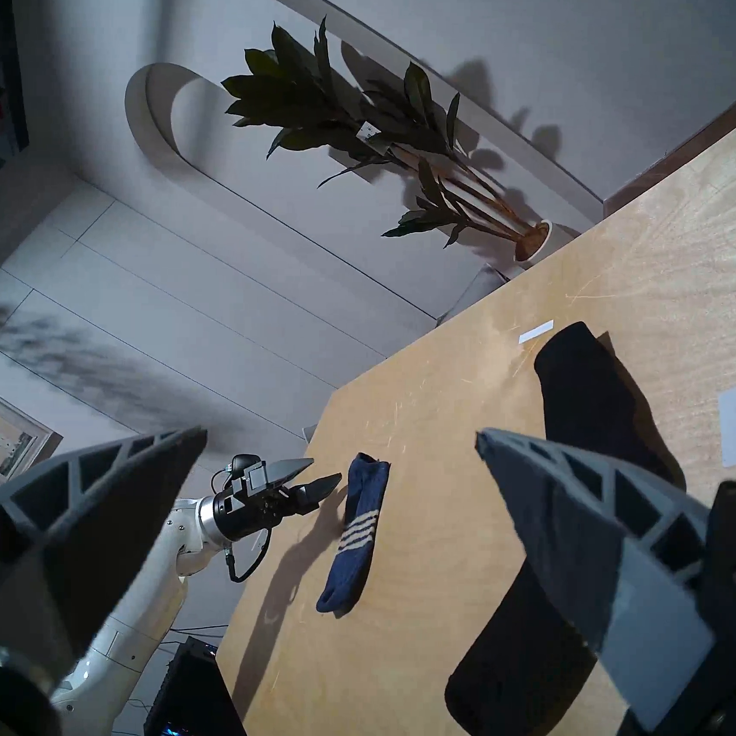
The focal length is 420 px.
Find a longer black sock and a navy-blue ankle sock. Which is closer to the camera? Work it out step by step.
Longer black sock: pixel (589, 409), depth ≈ 27.3 cm
Navy-blue ankle sock: pixel (355, 534), depth ≈ 50.1 cm
Comparison: 27.3 < 50.1
Closer to the camera: longer black sock
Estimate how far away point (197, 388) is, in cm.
244.3
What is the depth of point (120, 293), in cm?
247.5
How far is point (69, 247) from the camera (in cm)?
245.5
